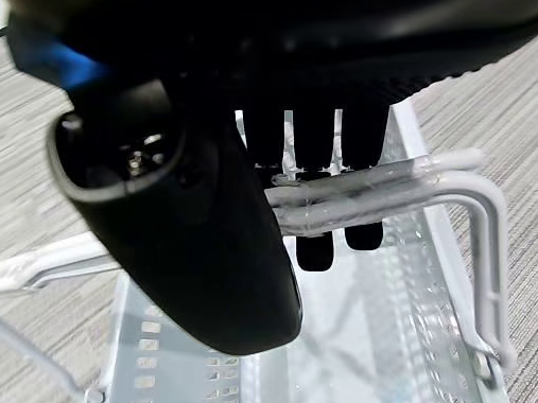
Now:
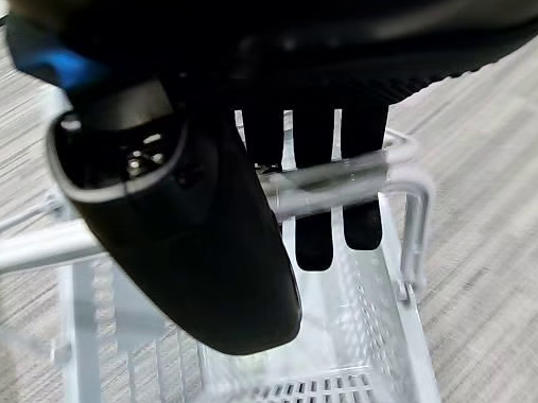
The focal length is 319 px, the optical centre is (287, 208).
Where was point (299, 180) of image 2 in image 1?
moved
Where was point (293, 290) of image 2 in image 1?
on the gripper
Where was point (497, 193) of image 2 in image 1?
hidden
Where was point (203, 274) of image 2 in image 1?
on the gripper
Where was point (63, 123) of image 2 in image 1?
on the gripper
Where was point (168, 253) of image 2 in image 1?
on the gripper
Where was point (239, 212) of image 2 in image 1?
on the gripper
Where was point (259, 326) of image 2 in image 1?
on the gripper
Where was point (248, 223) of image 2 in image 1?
on the gripper
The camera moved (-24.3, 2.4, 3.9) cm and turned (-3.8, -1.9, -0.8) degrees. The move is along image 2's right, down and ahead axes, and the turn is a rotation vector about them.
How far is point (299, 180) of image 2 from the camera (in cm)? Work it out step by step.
Same point in image 1: it moved, so can't triangulate
Depth by eye ≈ 10.3 cm
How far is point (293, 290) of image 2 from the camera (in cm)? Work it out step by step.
Same point in image 1: it moves with the camera, so can't triangulate
Depth by eye ≈ 8.6 cm
